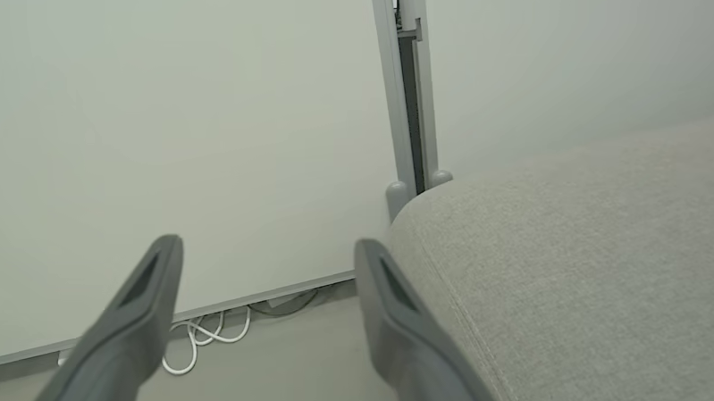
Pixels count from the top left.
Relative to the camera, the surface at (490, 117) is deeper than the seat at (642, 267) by 18.6 inches.
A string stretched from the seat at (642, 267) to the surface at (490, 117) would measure 20.0 inches.
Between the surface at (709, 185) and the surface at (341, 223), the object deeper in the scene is the surface at (341, 223).
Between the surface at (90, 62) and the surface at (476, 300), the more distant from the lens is the surface at (90, 62).
